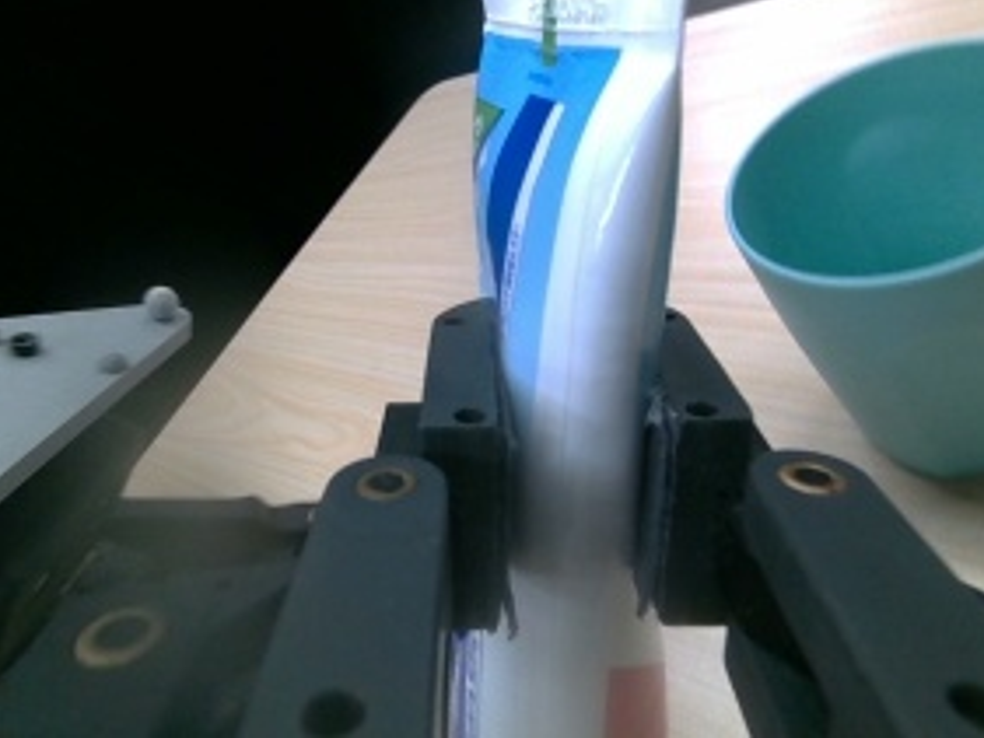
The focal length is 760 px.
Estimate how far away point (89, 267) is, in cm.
122.3
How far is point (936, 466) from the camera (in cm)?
22.4
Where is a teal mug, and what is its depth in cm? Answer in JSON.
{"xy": [926, 215], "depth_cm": 23.5}
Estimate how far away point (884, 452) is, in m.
0.242
